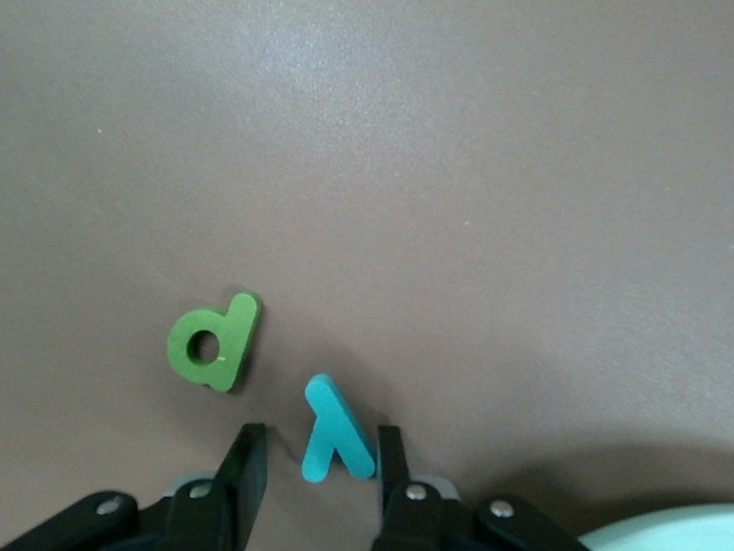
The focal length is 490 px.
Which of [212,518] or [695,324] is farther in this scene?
[695,324]

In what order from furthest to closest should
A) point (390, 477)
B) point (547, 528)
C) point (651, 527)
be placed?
point (651, 527), point (390, 477), point (547, 528)

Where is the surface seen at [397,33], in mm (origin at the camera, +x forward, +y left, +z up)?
(150, -9, 75)

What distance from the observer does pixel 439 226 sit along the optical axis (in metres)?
0.15

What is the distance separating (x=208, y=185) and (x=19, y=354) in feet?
0.29

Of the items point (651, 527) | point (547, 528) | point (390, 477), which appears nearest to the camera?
point (547, 528)

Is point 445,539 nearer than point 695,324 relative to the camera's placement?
Yes

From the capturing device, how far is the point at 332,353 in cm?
15.8

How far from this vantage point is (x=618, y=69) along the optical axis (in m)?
0.15

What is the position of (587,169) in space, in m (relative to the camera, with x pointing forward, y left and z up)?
(0.151, -0.068, 0.033)

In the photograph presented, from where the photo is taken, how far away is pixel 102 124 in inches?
6.12

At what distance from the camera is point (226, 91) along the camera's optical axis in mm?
153

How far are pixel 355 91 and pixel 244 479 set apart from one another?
11.8 cm

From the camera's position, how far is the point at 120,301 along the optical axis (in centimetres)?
15.9

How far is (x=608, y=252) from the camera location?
0.501 feet

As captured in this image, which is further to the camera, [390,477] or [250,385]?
[250,385]

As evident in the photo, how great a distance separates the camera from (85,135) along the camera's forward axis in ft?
0.51

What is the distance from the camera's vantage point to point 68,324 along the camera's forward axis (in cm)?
16.0

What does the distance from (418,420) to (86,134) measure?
142mm

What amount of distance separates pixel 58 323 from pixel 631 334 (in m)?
0.19

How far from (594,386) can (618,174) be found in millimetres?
67

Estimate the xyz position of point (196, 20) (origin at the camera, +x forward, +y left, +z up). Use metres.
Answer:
(0.152, 0.054, 0.081)

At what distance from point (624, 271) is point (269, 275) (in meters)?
0.11
